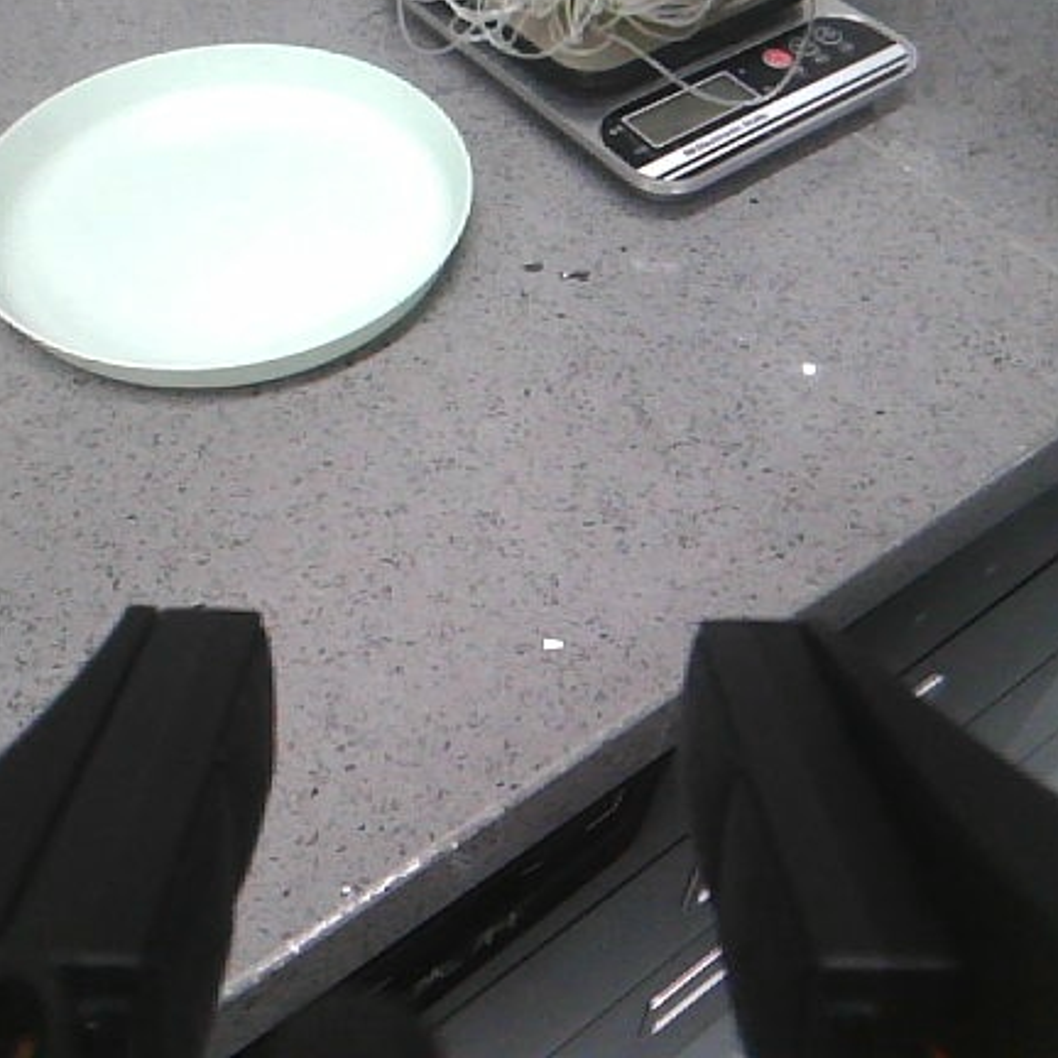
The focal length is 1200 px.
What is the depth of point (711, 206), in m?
0.463
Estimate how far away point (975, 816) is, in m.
0.078
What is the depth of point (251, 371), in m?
0.387
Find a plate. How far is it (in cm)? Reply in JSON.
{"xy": [209, 214], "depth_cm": 45.5}
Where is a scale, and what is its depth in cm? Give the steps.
Position in the image: (797, 60)
Edge pixels: (552, 123), (913, 66)
Size in pixels = √((913 - 552)² + (123 - 66)²) = 365 px
True size ≈ 15.1 cm
Depth = focal length × true size / size in pixels = 1200 × 15.1 / 365 = 49.6 cm
